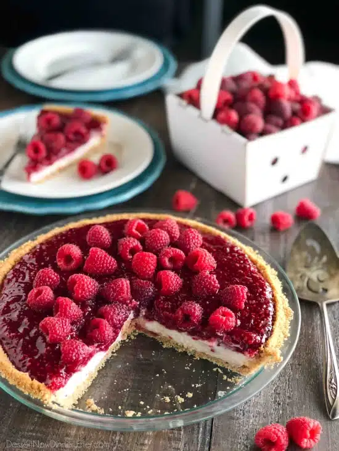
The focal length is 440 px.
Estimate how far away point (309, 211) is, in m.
0.472
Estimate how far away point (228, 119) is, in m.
0.457
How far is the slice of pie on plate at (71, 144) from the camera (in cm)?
53.6
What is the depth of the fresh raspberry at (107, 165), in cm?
51.1
